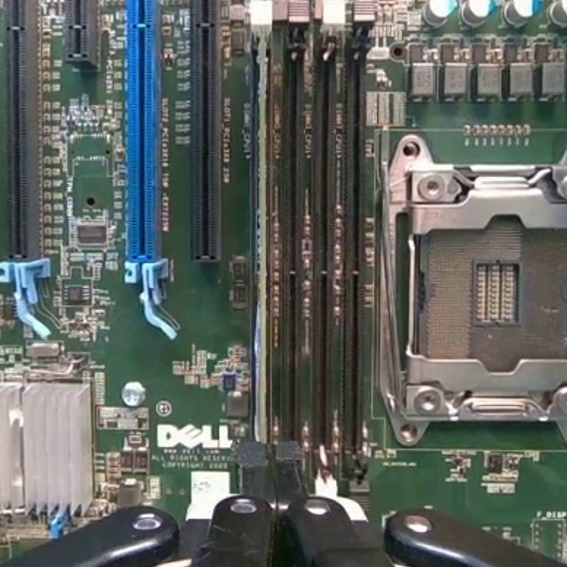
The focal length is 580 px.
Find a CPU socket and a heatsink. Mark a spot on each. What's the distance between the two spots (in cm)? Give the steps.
CPU socket: at (503, 330), depth ≈ 19.1 cm
Heatsink: at (24, 437), depth ≈ 19.3 cm
Difference across the image ≈ 16.5 cm
Depth difference = 19.3 − 19.1 = 0.2 cm
Straight-line distance = √(difference across the image² + depth difference²) = √(16.5² + 0.2²) = 16.5 cm
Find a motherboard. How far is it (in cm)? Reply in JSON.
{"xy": [202, 164], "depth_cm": 19.0}
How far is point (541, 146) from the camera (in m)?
0.191
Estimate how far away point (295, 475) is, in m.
0.124
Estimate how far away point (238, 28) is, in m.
0.193
